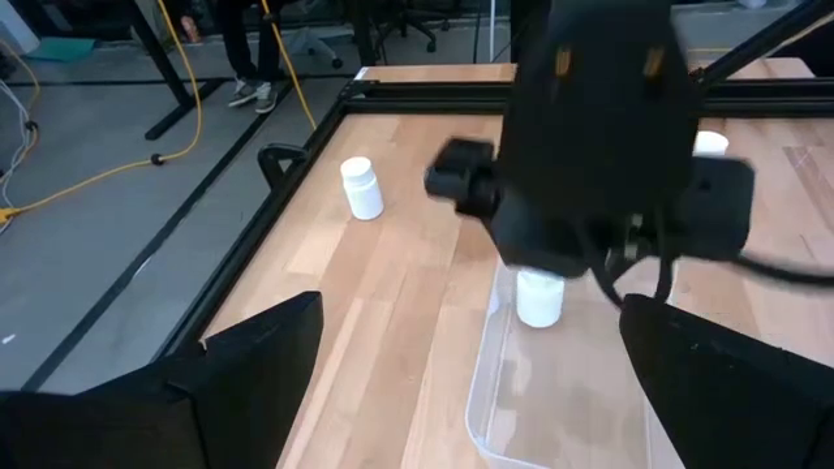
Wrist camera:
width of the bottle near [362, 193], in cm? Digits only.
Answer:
4.0
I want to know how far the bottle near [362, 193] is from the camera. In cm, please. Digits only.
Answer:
50.8
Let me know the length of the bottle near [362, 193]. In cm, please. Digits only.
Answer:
7.9
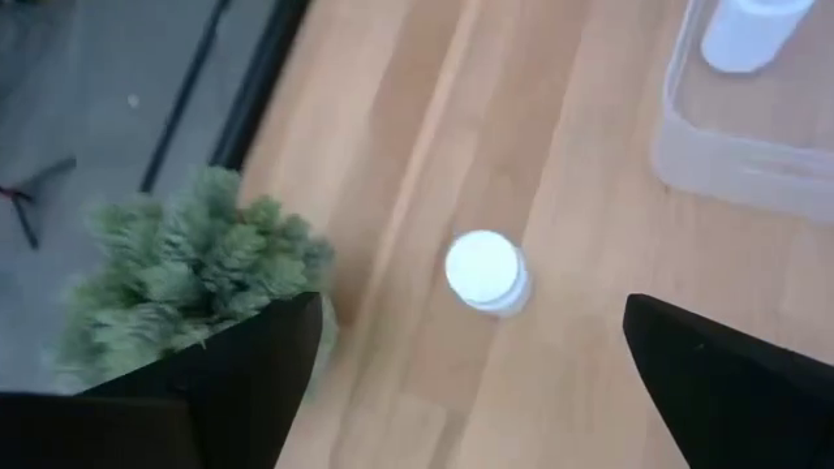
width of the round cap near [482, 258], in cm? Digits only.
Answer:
3.4
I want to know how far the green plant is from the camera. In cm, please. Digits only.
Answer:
19.7
